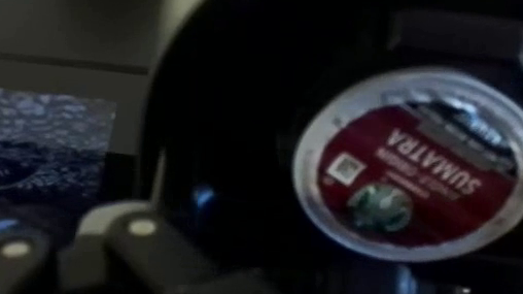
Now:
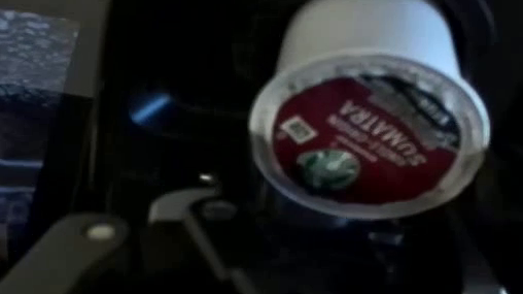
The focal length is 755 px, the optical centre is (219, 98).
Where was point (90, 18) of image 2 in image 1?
[128, 98]
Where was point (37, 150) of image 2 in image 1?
hidden
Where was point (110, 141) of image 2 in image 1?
hidden
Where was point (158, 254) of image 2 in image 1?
on the gripper
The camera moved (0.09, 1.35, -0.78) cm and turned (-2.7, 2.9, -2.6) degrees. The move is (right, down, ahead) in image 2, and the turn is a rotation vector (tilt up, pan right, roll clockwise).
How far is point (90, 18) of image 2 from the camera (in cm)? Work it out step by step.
Same point in image 1: (128, 98)
Lens distortion: small
Corrected for the turn = (128, 98) rotated by (2.7, -2.9, 2.6) degrees = (90, 57)
Disparity in y = 57 - 18 = 39 px
Pixels from centre = 57 - 98 = -41 px
Depth = (focal length × move down - pixels from centre × move ahead) / disparity = (755 × 1.35 - (-41) × (-0.78)) / 39 = (1019.25 - 31.98) / 39 = 987.27 / 39 = 25.3 cm
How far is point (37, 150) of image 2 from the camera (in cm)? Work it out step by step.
Same point in image 1: hidden, so can't triangulate
Depth ≈ 21.8 cm
